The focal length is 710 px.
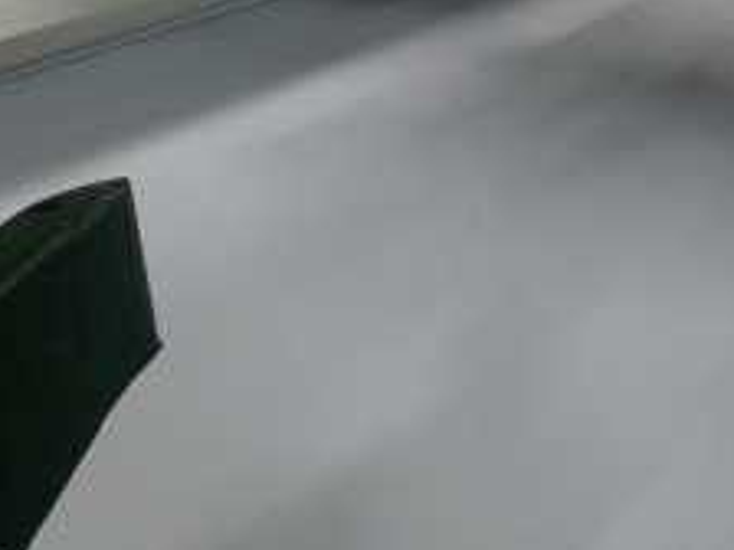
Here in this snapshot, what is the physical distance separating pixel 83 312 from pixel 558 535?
107mm

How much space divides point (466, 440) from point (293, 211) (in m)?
0.079

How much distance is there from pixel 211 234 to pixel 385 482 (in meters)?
0.080

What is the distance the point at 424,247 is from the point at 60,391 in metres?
0.126

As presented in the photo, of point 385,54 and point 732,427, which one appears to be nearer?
point 732,427

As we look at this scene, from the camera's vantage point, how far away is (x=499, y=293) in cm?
18.7

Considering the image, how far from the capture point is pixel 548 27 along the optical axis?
0.905 ft

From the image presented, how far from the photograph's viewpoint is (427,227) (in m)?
0.199

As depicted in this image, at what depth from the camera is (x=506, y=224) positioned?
0.204m

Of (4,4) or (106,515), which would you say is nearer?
(106,515)

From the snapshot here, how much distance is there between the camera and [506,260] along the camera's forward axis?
0.194m

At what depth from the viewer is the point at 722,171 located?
0.230m

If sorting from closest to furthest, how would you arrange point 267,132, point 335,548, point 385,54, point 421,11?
point 335,548
point 267,132
point 385,54
point 421,11

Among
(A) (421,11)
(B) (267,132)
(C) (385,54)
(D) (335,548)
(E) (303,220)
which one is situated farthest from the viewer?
(A) (421,11)

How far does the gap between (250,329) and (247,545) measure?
5.0 cm

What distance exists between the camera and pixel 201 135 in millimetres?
213

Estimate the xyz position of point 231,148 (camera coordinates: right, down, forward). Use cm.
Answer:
(-3.9, -3.7, 21.1)

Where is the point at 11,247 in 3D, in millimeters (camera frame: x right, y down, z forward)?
(-38, -3, 80)

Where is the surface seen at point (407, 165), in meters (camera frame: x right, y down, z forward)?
(0.013, -0.033, 0.215)

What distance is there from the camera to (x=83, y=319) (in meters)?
0.085

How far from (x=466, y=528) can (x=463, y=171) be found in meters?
0.109

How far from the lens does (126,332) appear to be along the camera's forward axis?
9.5 cm

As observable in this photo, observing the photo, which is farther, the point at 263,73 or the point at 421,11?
the point at 421,11
